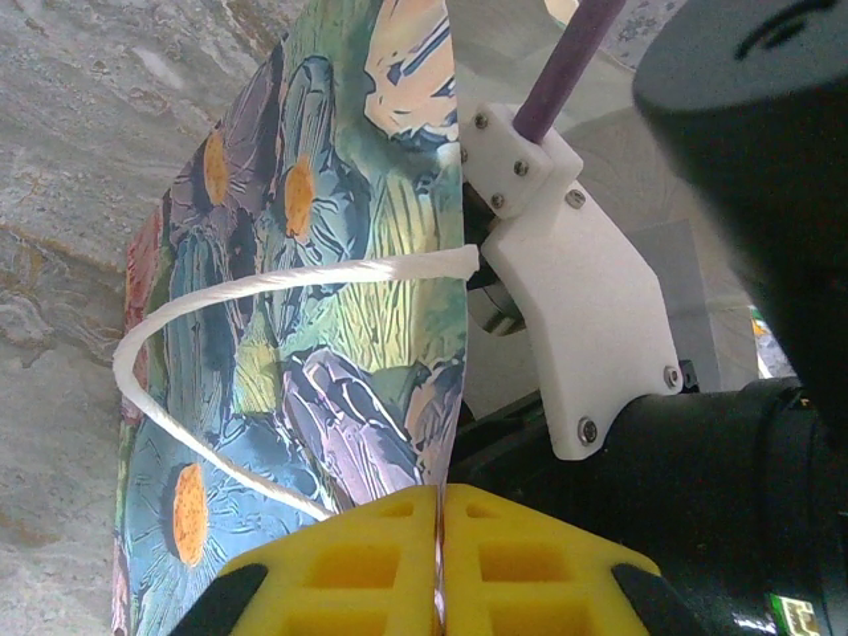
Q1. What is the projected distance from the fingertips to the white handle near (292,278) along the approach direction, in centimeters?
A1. 4.3 cm.

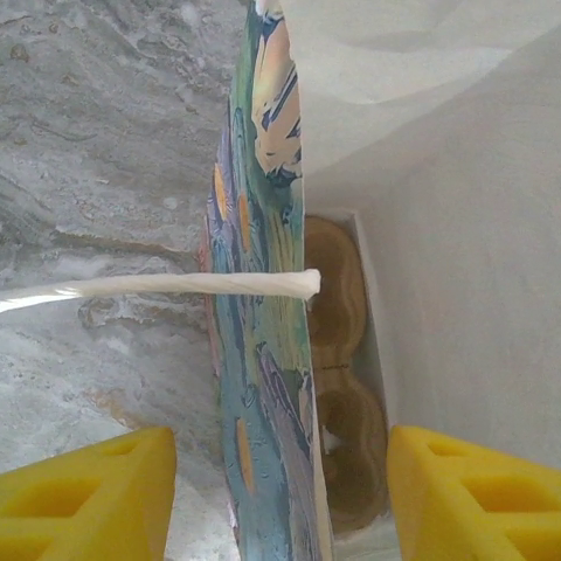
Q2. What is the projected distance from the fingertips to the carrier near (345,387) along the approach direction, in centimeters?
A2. 19.2 cm.

